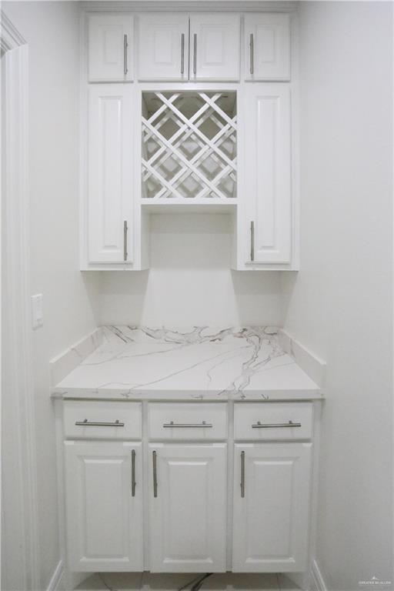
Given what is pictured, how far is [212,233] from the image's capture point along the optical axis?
1886mm

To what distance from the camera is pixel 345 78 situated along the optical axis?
1.10m

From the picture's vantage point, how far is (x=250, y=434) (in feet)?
4.25

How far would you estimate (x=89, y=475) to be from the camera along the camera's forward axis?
1299mm

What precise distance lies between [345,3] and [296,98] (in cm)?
46

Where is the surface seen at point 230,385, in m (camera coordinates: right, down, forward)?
(0.14, 0.37, 1.30)

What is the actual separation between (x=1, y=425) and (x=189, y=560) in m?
0.95

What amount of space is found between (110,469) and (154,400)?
0.33 metres

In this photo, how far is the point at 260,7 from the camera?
1.53 metres

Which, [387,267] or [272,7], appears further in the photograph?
[272,7]

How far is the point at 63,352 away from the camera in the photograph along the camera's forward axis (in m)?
1.38

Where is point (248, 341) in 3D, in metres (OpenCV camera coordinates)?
(0.30, 0.27, 1.88)

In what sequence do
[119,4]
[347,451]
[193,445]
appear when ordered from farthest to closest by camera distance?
[119,4] → [193,445] → [347,451]

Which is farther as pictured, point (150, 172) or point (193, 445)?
point (150, 172)

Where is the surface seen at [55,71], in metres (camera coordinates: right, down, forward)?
(-0.57, -0.90, 1.28)

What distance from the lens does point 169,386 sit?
1.28 m

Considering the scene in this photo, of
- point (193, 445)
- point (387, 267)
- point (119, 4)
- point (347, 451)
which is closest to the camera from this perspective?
point (387, 267)

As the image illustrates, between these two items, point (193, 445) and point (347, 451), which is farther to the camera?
point (193, 445)

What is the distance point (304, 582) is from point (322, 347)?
3.32 ft

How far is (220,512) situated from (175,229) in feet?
4.66

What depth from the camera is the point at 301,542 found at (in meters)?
1.32

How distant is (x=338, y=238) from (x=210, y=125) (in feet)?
3.58

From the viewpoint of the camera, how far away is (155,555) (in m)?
1.32
